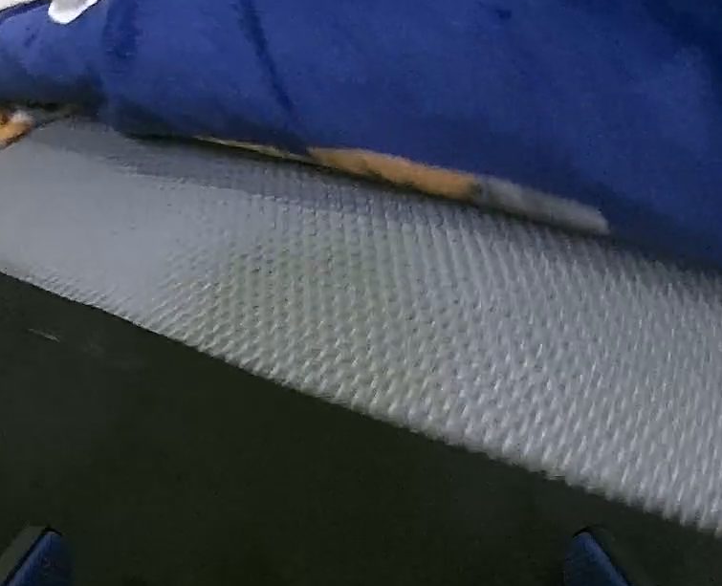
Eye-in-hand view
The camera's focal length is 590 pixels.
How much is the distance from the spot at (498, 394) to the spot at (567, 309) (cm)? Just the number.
3.9
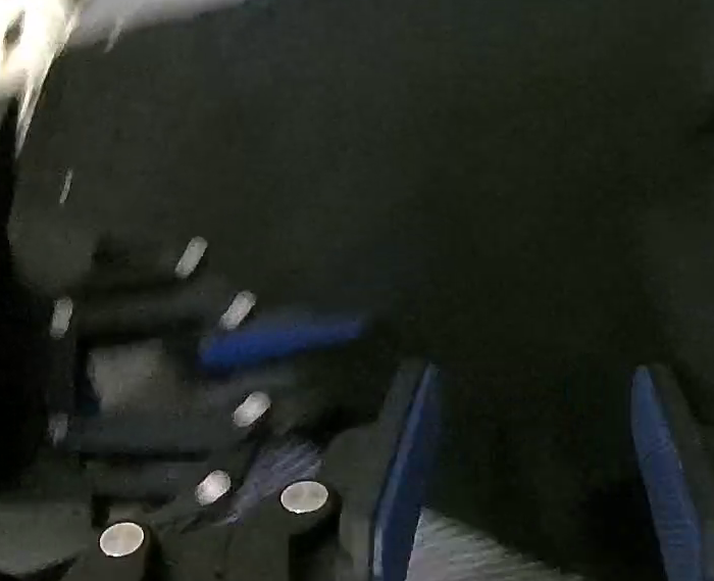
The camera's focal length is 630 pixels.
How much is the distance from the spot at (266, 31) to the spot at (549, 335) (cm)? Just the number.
22.3
